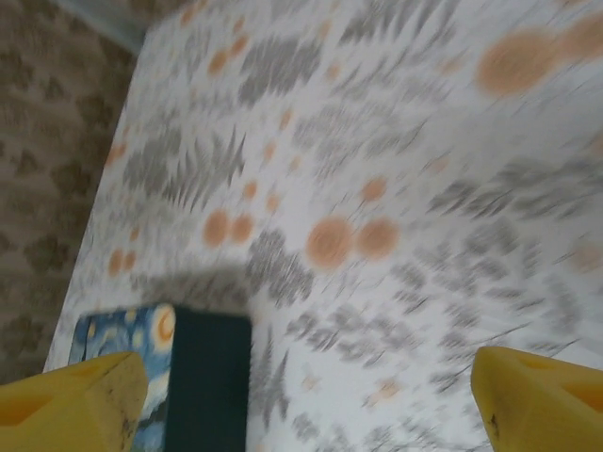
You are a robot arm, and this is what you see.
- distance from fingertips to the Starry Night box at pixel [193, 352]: 194 millimetres.
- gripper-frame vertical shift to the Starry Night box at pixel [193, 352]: 121 millimetres down.
